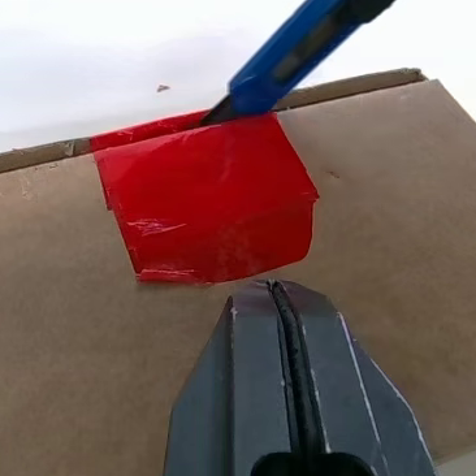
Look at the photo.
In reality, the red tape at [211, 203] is 1.9 inches wide.
